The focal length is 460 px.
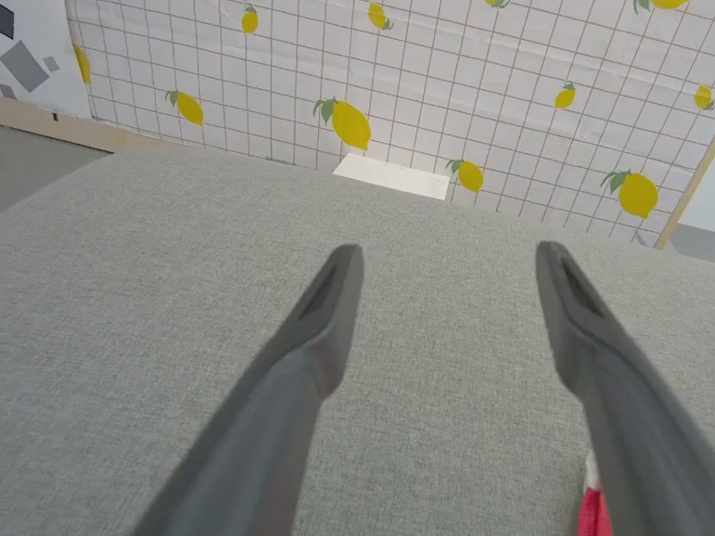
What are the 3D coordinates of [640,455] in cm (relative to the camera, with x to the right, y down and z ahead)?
(3.9, 2.6, 5.9)

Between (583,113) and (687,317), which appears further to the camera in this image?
(583,113)

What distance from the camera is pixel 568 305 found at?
82mm

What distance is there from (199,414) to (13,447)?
0.072m

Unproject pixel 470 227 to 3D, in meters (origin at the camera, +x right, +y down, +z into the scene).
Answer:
(0.095, -0.035, 0.375)

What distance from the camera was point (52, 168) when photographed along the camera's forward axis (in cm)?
105.5

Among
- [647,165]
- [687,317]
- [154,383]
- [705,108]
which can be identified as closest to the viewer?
[154,383]

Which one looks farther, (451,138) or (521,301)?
(451,138)

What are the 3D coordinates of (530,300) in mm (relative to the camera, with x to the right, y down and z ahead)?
(117, 23, 297)

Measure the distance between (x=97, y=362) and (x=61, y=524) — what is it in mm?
77

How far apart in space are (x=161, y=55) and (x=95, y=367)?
0.859 metres

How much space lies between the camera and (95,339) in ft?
0.839

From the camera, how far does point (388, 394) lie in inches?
9.24

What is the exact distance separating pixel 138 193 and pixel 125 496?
0.815 feet

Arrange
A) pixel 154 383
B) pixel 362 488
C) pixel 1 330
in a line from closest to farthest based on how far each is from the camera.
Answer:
pixel 362 488
pixel 154 383
pixel 1 330

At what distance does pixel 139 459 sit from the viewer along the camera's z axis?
8.18 inches

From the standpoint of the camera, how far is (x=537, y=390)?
0.240 m

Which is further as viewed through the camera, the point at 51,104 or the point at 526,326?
the point at 51,104

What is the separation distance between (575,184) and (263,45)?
2.155 ft

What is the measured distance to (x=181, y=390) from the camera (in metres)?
0.234

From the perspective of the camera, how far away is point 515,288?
0.305m

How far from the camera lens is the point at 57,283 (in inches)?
11.40

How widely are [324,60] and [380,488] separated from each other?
0.798 meters
